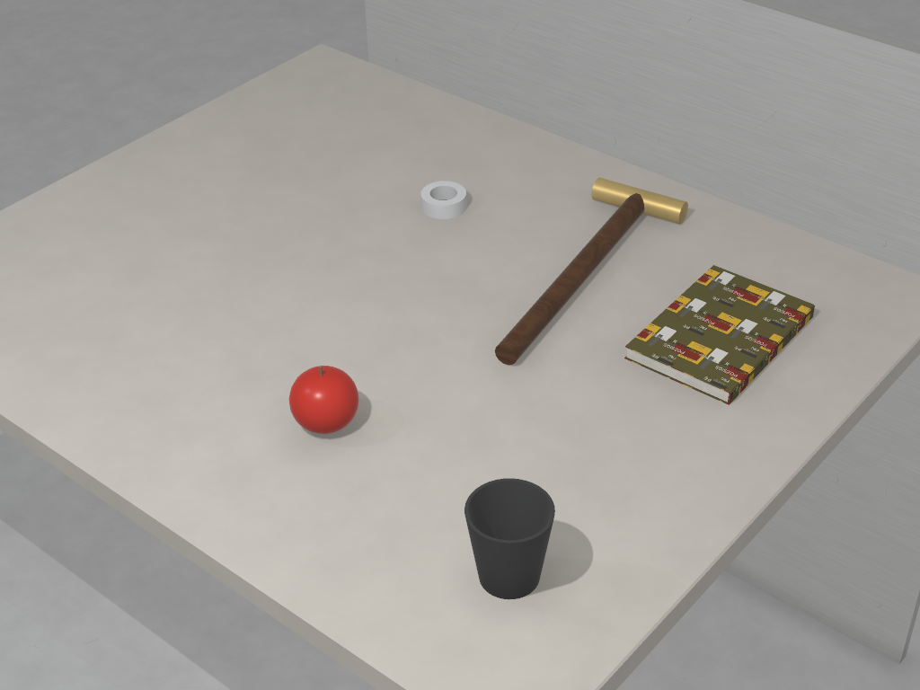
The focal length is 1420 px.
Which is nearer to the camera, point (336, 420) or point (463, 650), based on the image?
point (463, 650)

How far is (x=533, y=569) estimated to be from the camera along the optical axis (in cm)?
117.6

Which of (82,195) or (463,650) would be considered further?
(82,195)

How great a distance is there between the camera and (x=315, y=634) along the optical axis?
1.185 m

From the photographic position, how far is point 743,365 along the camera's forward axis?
4.620 ft

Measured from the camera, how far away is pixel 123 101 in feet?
11.049

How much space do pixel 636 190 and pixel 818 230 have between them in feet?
0.842

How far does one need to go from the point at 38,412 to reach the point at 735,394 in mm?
684

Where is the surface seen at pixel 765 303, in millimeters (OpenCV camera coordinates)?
(319, -44, 1487)

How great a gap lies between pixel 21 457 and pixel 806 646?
4.307ft

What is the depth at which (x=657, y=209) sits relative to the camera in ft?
5.342

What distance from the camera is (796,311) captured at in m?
1.475

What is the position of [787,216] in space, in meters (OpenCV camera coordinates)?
(0.405, -0.160, 1.759)

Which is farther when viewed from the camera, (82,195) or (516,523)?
(82,195)

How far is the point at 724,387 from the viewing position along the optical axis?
1.382 m

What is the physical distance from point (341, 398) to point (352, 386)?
0.021 metres

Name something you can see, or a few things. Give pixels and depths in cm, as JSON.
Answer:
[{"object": "book", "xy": [720, 333], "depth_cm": 144.8}]

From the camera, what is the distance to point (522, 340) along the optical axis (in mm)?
1436
